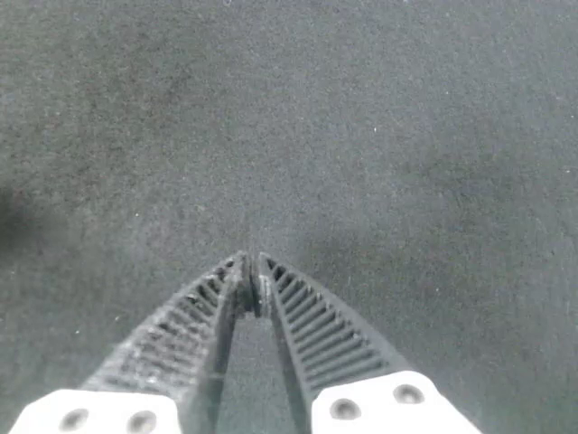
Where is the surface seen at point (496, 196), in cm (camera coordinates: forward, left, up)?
(19.6, -10.1, 0.7)

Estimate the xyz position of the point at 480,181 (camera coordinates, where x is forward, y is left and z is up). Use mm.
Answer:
(198, -94, 15)

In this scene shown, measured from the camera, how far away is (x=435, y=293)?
0.179 meters

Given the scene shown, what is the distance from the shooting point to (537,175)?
20.2cm

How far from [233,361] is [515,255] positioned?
0.134 m

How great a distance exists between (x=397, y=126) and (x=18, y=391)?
19.6cm

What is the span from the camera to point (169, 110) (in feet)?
0.631

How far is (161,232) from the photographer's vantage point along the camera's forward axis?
175mm

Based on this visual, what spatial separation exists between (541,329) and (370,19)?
0.173m

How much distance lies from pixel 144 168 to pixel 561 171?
20.1 cm

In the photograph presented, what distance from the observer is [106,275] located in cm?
16.8

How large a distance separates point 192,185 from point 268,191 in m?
0.034

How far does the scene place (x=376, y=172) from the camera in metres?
0.193

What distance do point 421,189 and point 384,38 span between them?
0.085 metres

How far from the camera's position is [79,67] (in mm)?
195

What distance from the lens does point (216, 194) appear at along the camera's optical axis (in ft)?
0.598

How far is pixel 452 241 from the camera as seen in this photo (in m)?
0.187

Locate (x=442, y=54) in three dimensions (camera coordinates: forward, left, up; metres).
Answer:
(0.218, -0.084, 0.083)
